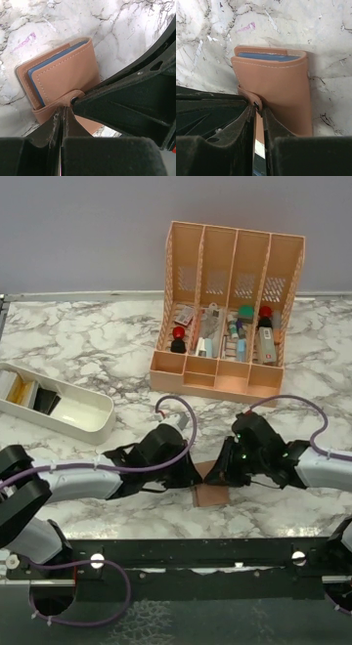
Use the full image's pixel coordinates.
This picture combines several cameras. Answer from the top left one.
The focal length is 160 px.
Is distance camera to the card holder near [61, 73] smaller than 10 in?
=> yes
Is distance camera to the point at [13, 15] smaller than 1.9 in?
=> no
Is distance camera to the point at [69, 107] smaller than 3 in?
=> no
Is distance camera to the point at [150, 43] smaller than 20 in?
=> yes
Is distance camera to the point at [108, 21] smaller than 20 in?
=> yes
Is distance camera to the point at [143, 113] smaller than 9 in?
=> yes
